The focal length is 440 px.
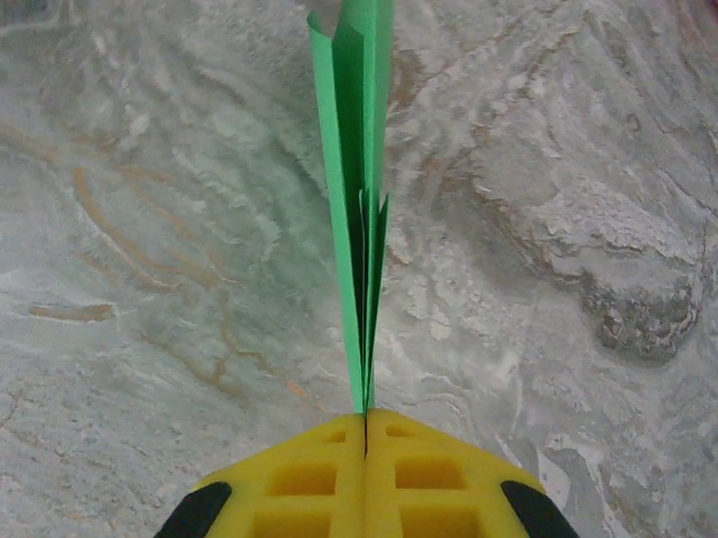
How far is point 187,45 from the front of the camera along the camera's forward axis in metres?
0.172

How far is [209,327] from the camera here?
166 mm

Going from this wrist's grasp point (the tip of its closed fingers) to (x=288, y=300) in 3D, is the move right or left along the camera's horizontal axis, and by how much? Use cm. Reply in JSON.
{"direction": "left", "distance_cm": 3.0}

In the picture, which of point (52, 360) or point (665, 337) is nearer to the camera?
point (52, 360)

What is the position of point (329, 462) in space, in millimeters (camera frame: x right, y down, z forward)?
(-5, 31, 71)

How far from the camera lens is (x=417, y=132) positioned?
0.215 metres

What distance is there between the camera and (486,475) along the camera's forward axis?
6.5 cm

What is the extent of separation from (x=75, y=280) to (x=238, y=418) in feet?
0.249

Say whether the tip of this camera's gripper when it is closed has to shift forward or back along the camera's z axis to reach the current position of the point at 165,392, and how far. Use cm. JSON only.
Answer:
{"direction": "forward", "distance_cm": 6.4}

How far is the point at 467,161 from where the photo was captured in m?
0.226

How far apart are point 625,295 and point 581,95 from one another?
127 millimetres

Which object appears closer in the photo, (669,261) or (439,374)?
(439,374)

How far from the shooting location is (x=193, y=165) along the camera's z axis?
0.554 ft

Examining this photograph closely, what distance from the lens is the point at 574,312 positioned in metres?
0.250

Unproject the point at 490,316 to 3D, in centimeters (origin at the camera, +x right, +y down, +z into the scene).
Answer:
(6.6, 2.4, 22.3)

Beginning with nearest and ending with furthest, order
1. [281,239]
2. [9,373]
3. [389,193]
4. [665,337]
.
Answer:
[9,373], [281,239], [389,193], [665,337]

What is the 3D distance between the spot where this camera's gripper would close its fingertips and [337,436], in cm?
1.4

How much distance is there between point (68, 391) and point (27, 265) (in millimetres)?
44

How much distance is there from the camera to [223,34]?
0.178 m

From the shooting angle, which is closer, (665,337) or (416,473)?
(416,473)

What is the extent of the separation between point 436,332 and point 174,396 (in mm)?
117

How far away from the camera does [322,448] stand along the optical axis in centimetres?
7.4

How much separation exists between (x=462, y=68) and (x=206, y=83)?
0.437ft

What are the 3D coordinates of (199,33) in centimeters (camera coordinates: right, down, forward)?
(-6.5, -9.5, 17.4)

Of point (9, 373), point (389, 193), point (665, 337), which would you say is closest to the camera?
point (9, 373)

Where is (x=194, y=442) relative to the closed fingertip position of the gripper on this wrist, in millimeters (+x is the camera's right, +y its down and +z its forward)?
(-62, 28, 66)

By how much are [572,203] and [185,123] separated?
21.3 centimetres
